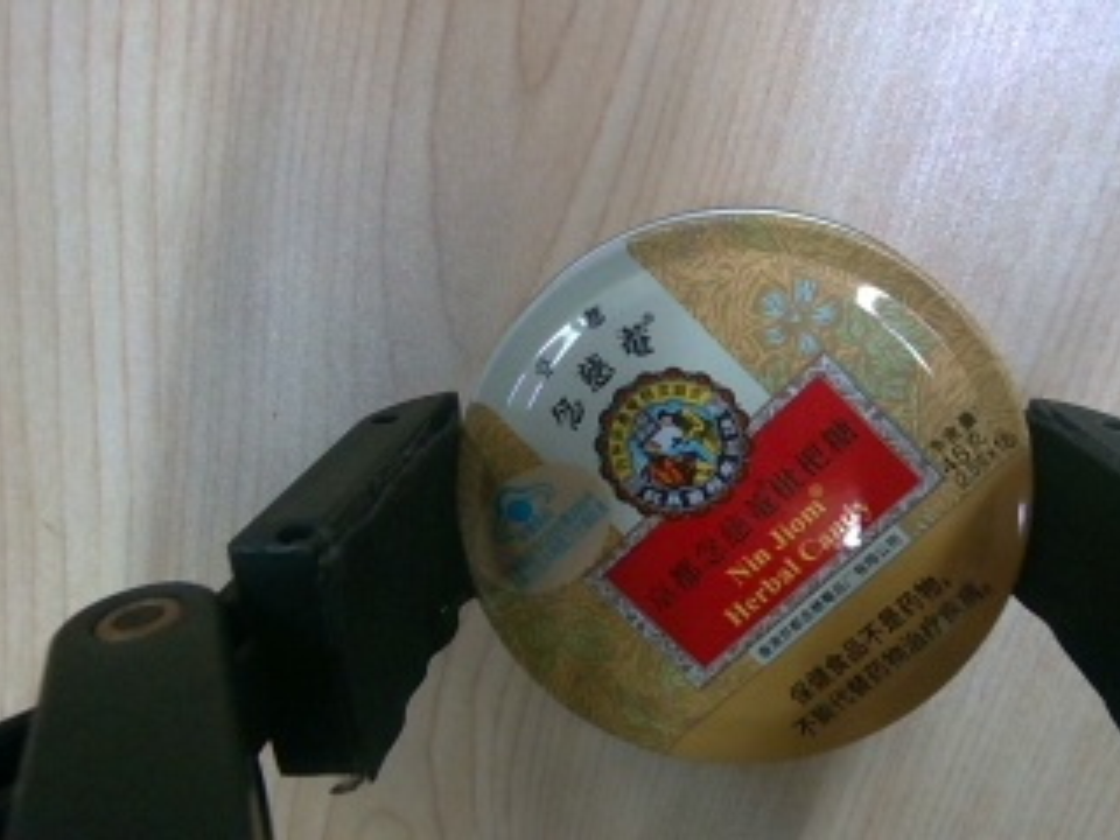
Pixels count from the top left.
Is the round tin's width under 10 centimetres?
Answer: yes
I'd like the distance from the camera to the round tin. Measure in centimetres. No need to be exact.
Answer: roughly 8 centimetres
